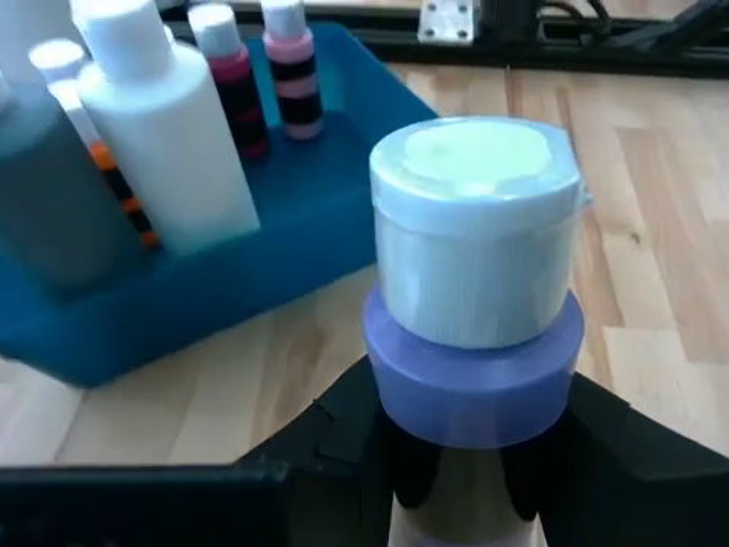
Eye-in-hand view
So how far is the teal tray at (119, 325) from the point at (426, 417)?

About 8.4 inches.

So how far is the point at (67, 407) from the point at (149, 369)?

About 1.6 inches.

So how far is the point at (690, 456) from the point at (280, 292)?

About 9.6 inches.

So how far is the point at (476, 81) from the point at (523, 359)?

About 16.6 inches.

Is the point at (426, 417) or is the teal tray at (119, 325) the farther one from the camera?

The teal tray at (119, 325).

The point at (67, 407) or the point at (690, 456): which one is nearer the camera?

The point at (690, 456).

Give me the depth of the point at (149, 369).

About 10.7 inches.

